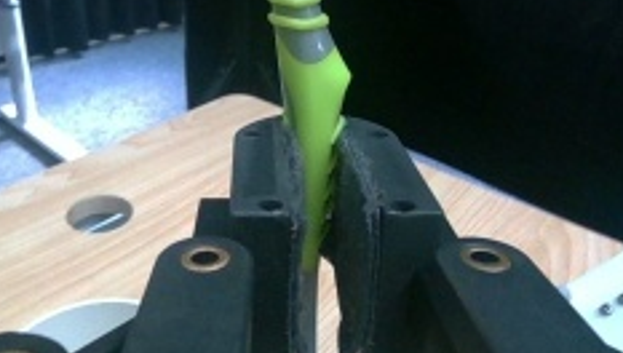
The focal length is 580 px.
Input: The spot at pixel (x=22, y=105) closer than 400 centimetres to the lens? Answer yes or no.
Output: yes
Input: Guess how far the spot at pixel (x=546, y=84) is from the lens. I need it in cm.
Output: It's roughly 124.0 centimetres from the lens.
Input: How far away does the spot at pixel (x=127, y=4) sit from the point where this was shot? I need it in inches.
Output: About 93.3 inches.
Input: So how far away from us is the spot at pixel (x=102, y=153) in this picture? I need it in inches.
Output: Roughly 20.1 inches.
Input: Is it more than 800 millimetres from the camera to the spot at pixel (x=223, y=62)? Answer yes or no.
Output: yes
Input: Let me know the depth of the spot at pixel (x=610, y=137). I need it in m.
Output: It's about 1.201 metres away.
